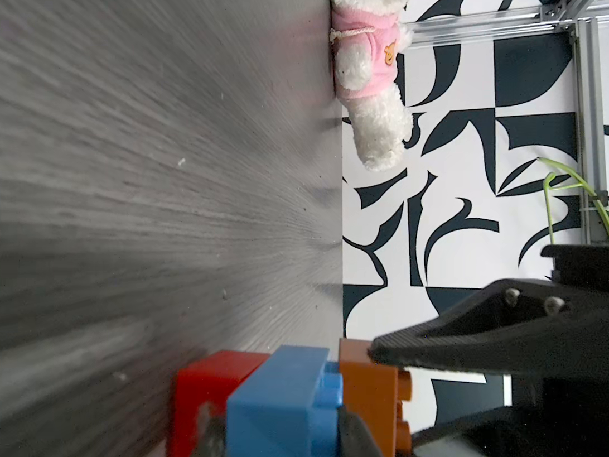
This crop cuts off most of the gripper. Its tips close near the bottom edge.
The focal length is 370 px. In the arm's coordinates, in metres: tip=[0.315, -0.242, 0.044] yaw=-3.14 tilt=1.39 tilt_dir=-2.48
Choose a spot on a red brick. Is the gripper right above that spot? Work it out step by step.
Red brick: pixel (203, 396)
Where the gripper would land: (170, 428)
Gap right in the picture ≈ 0.000 m
Gap up in the picture ≈ 0.008 m
Picture right, in the arm's axes = (cos(yaw), sin(yaw)) = (cos(-3.14), sin(-3.14)) = (-1.000, -0.002)
Picture up, in the arm's axes = (-sin(yaw), cos(yaw)) = (0.002, -1.000)
Move = gap right × picture right + gap up × picture up = 0.000 × (-1.000, -0.002) + 0.008 × (0.002, -1.000) = (0.000, -0.008) m
Goal = tip + move = (0.315, -0.242) + (0.000, -0.008) = (0.315, -0.250) m
Distance to move = √(0.000² + (-0.008)²) = 0.008 m
Lined up (within 0.02 m)? 0.008 < 0.02, so yes
